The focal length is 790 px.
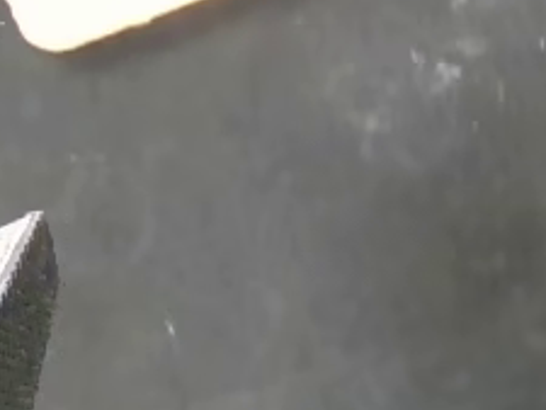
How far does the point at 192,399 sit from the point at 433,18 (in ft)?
0.83

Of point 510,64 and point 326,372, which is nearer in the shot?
point 326,372

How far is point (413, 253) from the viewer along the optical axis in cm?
39.9

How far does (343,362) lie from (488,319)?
0.07 meters

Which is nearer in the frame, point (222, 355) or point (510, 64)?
point (222, 355)

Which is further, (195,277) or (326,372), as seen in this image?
(195,277)

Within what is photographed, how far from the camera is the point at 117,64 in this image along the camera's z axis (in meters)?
0.47

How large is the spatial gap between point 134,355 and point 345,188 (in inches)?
5.52

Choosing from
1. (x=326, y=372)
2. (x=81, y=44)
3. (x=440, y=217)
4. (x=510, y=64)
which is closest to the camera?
(x=326, y=372)

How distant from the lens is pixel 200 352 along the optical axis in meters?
0.39

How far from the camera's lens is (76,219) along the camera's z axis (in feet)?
1.42

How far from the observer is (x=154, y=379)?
388 millimetres

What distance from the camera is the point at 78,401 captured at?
0.39 m

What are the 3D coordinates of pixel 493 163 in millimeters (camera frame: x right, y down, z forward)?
(116, -21, 414)

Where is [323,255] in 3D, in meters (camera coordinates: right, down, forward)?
(0.026, 0.027, 0.404)

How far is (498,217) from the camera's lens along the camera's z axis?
401 mm

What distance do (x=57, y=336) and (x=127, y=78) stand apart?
157mm

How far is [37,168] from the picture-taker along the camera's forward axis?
0.45m

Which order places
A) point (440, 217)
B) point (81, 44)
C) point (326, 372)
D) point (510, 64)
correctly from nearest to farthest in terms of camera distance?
point (326, 372) → point (440, 217) → point (510, 64) → point (81, 44)

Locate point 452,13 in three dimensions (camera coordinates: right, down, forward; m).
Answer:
(0.103, -0.109, 0.456)

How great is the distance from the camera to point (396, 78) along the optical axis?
1.458ft

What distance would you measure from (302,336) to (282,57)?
167 mm

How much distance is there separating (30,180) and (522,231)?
0.884 feet
